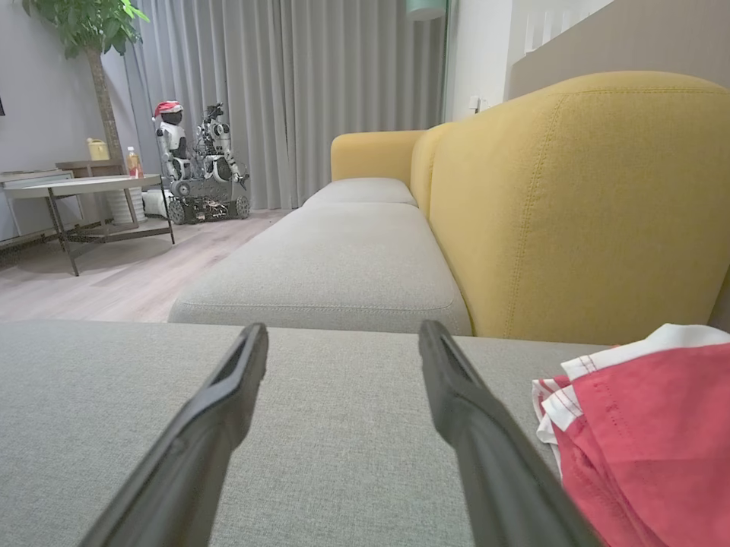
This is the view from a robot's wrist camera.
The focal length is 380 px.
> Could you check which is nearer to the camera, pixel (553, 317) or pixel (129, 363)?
pixel (129, 363)
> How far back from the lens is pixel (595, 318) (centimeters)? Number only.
55.3
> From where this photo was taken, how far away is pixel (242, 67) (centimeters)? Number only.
349.8
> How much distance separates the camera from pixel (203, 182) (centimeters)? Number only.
327.7
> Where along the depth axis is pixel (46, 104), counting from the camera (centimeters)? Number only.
259.1
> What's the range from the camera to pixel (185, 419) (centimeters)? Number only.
7.1
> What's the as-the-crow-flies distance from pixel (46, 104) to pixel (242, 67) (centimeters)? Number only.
162.6
